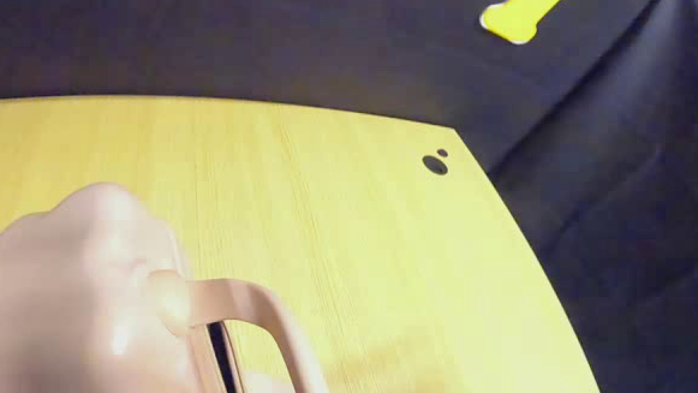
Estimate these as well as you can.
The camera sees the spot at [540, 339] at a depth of 0.48 m.
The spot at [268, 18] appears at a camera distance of 0.43 m.
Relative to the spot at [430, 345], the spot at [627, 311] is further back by 0.34 m.
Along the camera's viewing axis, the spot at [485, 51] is 0.56 m out.
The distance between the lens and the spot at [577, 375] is 0.47 m.
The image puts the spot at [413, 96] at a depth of 0.64 m.
